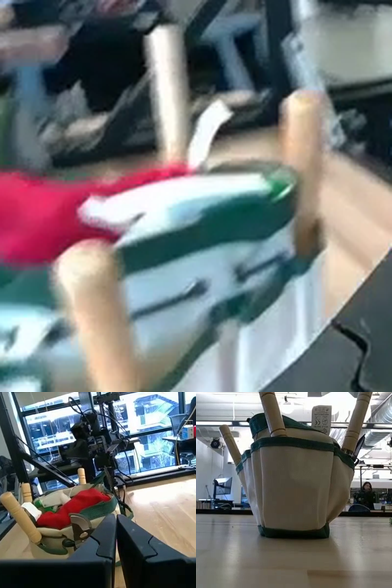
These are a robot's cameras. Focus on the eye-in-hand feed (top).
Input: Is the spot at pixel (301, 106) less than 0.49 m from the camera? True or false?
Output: True.
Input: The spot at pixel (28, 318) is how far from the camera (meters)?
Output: The depth is 0.291 m.
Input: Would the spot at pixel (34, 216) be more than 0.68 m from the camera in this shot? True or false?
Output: False.
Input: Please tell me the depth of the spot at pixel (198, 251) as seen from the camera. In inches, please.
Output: Somewhere near 11.9 in.
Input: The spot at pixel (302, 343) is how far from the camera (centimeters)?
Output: Roughly 35.6 cm.
